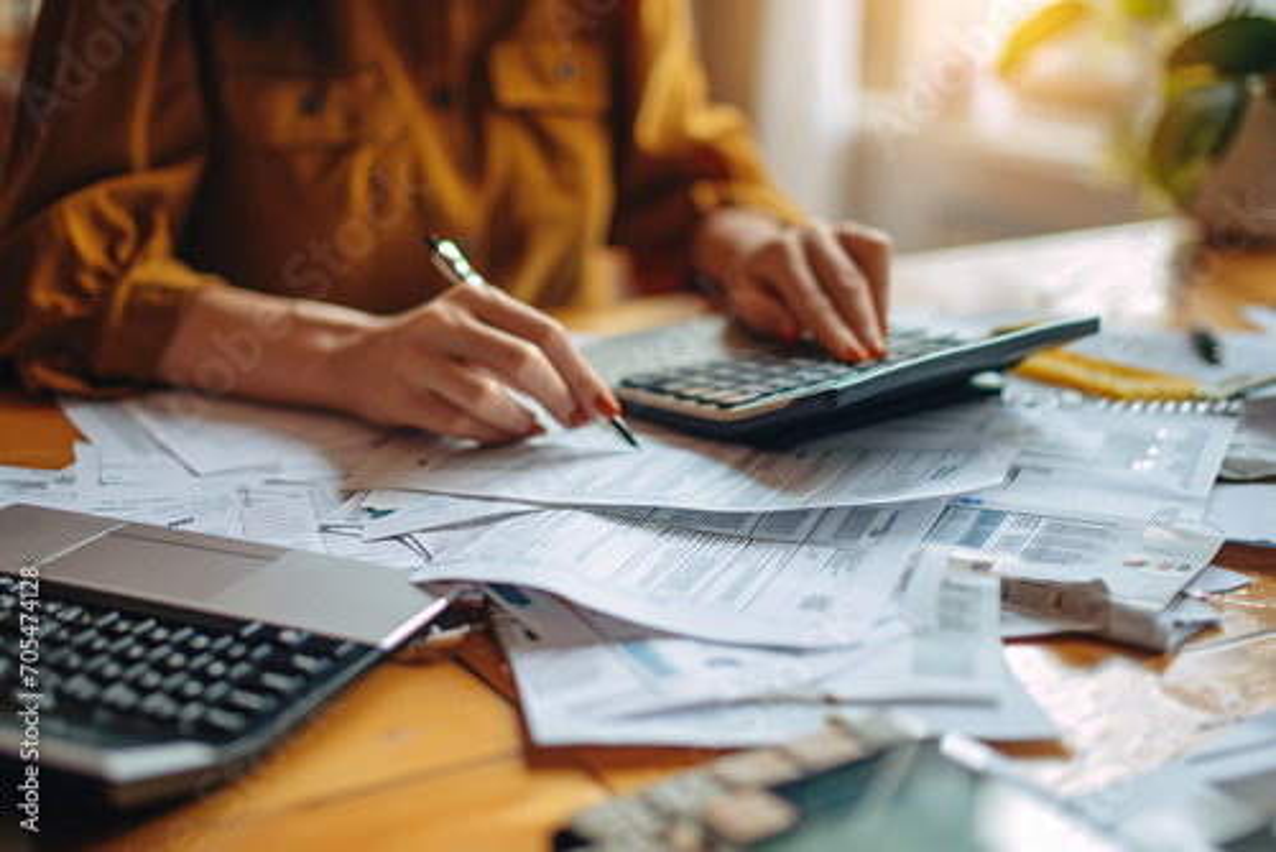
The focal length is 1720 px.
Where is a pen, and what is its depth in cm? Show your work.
Location: (468, 276)
Opposite edges: (427, 235), (641, 447)
Size in the image = √((641 − 427)² + (447 − 235)²) = 301 px
Actual size ≈ 13.5 cm
Depth = focal length × actual size ÷ size in the image = 1720 × 13.5 ÷ 301 = 77.1 cm
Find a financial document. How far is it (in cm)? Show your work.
Location: (695, 470)
Opposite edges: (353, 475), (1006, 470)
Size in the image = √((1006 − 353)² + (475 − 470)²) = 653 px
Actual size ≈ 26.0 cm
Depth = focal length × actual size ÷ size in the image = 1720 × 26.0 ÷ 653 = 68.5 cm
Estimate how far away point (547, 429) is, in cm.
73.4
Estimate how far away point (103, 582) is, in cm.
59.1
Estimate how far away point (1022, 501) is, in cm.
66.6
